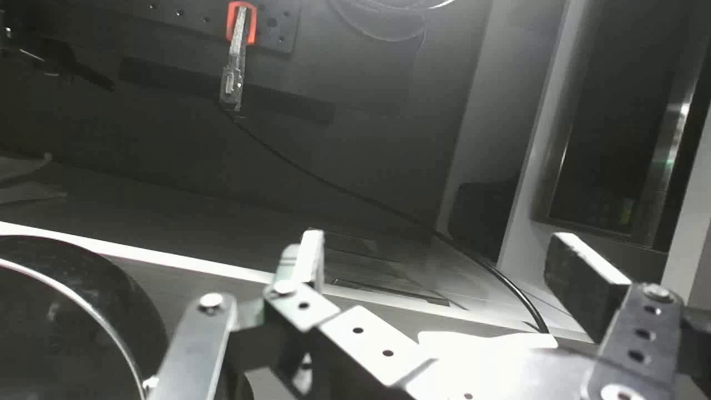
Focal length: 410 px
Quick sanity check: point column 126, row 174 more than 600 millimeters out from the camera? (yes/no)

yes

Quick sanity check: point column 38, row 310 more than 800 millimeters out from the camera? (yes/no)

no

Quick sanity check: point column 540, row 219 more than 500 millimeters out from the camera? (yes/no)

yes

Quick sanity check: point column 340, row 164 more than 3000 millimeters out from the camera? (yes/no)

no

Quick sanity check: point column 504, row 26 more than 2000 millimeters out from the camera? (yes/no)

no

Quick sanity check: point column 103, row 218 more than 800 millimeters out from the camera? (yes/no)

no

